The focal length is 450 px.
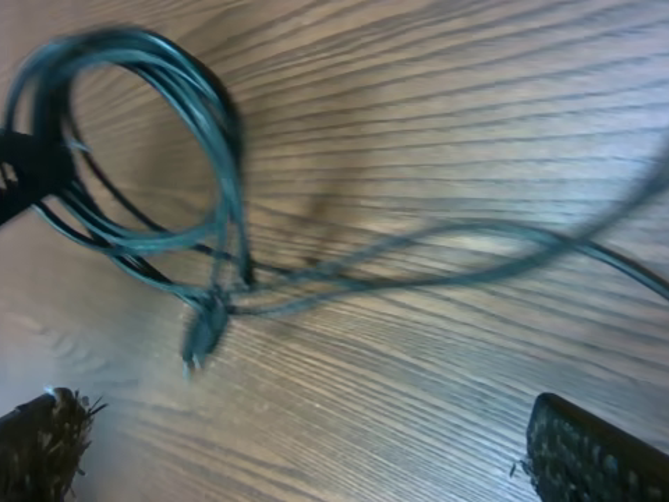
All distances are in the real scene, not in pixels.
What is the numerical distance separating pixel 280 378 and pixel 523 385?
143 millimetres

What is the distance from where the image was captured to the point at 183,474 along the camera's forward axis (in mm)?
348

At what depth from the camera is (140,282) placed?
36.3 cm

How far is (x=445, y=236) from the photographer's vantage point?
21.6cm

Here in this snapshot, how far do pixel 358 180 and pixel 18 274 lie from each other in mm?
465

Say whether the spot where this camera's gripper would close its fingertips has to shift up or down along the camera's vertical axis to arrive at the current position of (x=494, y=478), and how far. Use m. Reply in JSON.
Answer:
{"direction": "down", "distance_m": 0.070}

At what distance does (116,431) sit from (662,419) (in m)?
0.41

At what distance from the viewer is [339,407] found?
0.26 meters

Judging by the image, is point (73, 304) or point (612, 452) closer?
point (612, 452)

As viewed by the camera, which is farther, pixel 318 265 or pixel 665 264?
pixel 318 265

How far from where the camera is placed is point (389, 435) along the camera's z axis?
0.24 metres

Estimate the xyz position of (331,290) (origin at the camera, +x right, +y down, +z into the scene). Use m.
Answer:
(-0.002, 0.022, 0.255)

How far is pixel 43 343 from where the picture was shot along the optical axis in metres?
0.48

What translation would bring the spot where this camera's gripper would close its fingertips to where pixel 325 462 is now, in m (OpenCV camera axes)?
(-0.001, 0.090, 0.172)

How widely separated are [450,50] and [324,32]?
0.07 metres

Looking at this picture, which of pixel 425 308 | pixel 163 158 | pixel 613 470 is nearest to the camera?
pixel 613 470

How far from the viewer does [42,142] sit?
7.37 inches

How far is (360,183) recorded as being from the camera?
0.24m

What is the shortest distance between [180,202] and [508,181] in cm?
22.7

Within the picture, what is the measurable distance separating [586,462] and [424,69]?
0.18 meters

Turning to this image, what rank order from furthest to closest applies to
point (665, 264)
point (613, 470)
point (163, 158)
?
point (163, 158), point (665, 264), point (613, 470)

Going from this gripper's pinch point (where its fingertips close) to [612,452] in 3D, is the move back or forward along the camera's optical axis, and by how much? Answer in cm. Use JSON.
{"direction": "back", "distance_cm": 2.1}

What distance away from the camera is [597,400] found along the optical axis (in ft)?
0.61

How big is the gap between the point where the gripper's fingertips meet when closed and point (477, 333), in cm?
13.5

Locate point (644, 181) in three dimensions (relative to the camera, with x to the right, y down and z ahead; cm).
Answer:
(11.4, -2.6, 17.1)

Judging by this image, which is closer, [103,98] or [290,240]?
[290,240]

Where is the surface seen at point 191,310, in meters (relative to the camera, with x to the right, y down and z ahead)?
(-0.105, 0.043, 0.328)
